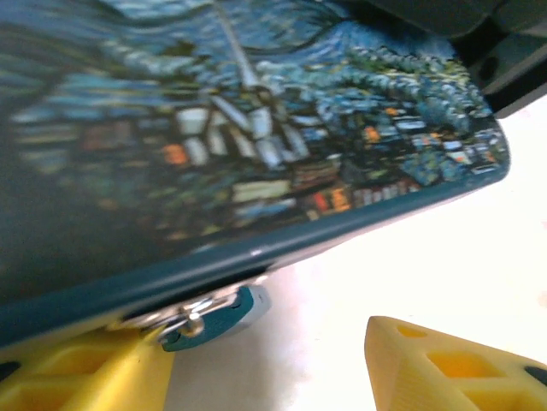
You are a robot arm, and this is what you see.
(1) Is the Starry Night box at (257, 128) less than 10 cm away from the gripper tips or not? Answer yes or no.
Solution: Yes
